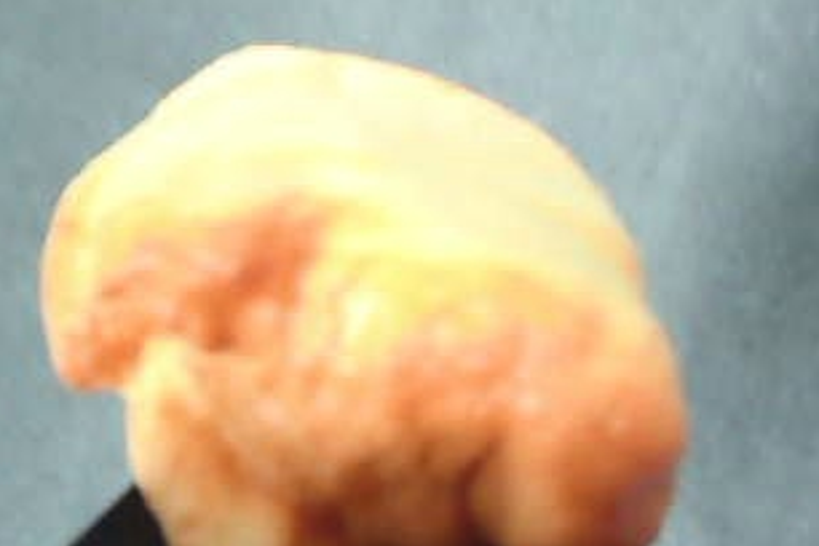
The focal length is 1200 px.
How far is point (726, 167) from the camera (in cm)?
29.3
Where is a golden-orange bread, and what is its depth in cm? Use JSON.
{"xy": [354, 295], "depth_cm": 7.9}
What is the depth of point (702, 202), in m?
0.29
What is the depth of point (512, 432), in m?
0.08
